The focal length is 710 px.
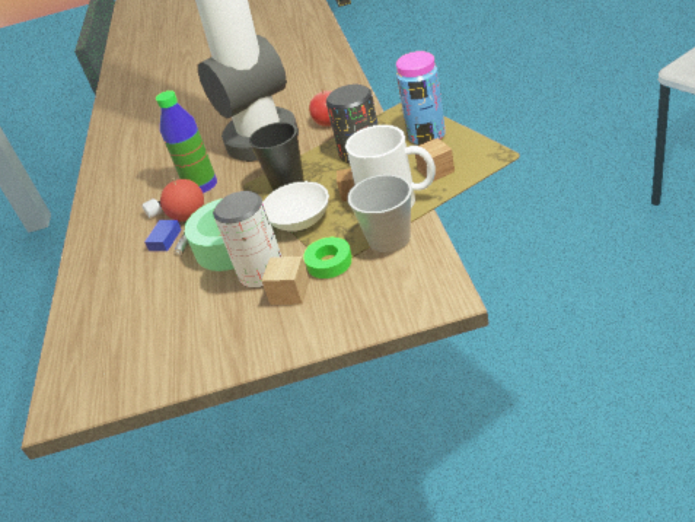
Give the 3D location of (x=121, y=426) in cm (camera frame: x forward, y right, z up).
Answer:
(85.5, -26.9, -19.6)

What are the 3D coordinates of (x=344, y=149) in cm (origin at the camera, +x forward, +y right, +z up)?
(113.2, -0.5, 18.0)

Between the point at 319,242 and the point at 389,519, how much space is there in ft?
3.012

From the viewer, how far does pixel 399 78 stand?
1085 millimetres

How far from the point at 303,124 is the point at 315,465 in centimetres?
91.5

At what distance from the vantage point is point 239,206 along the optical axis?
910mm

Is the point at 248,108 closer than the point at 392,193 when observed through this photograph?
No

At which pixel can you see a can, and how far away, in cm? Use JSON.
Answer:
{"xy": [350, 114], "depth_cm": 108.3}

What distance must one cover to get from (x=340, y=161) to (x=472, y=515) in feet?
2.987

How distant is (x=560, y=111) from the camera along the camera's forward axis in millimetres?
2782

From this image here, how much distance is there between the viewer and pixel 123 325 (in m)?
0.970

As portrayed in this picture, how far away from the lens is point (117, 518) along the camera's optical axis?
1803 millimetres

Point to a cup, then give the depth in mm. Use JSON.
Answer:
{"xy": [279, 158], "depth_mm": 1071}

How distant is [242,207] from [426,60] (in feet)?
1.264

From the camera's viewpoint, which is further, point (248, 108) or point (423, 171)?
point (248, 108)

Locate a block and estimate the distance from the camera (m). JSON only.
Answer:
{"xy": [286, 280], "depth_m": 0.904}

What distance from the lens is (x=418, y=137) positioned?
44.78 inches

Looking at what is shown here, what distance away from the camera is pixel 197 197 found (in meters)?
1.101

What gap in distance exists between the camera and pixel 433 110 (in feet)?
3.630

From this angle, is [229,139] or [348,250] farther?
[229,139]
